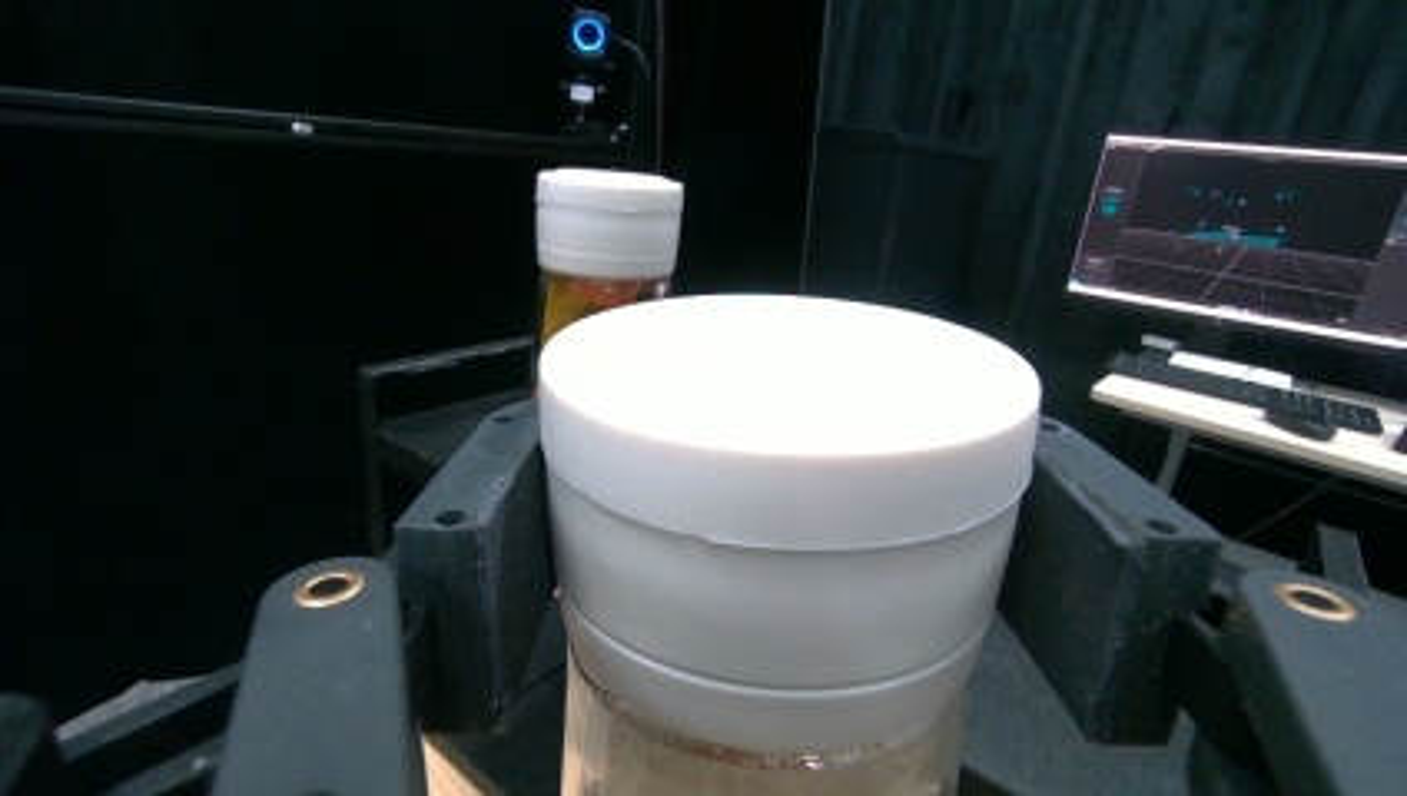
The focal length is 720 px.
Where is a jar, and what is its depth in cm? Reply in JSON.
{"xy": [781, 512], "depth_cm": 6.2}
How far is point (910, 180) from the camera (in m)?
1.61
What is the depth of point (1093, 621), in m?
0.07
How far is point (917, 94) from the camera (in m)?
2.15
